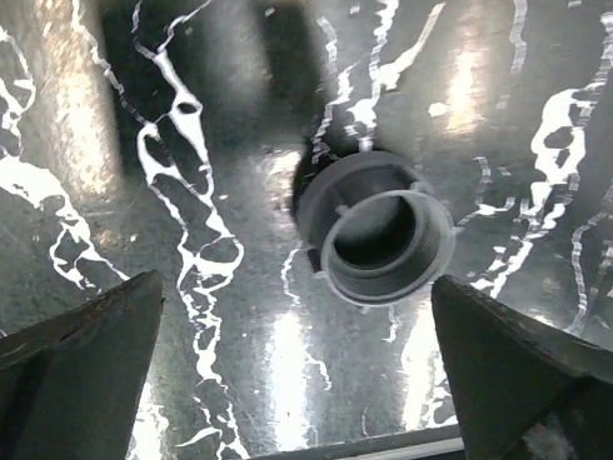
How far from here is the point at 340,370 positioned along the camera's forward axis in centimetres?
25.4

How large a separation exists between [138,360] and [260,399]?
5.35 inches

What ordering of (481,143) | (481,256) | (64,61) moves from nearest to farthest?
(64,61) < (481,143) < (481,256)

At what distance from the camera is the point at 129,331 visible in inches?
4.78

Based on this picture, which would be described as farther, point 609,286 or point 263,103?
point 609,286

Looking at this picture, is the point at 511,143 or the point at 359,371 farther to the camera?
the point at 359,371

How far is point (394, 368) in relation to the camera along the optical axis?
262mm

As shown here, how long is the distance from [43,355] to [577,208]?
23.4cm

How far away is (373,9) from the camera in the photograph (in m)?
0.169

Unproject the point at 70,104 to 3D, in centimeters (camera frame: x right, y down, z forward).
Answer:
(-8.0, -4.3, 16.3)

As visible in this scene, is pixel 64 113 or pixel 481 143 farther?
pixel 481 143

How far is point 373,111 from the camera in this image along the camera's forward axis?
18.8 centimetres

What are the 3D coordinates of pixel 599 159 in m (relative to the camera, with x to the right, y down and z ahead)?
(0.135, -0.032, 0.223)

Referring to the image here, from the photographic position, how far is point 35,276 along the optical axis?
19.1 cm

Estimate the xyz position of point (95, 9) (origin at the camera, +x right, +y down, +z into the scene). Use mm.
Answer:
(-67, -70, 151)

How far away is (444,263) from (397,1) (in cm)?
10.0

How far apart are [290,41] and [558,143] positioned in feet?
0.419

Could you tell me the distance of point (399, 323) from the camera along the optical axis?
0.246 m

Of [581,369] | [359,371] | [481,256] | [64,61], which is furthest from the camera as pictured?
[359,371]

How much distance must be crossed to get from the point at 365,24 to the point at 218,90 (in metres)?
0.057

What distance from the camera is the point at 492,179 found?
0.215m

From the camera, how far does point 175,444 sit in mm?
255

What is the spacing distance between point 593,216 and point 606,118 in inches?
2.02
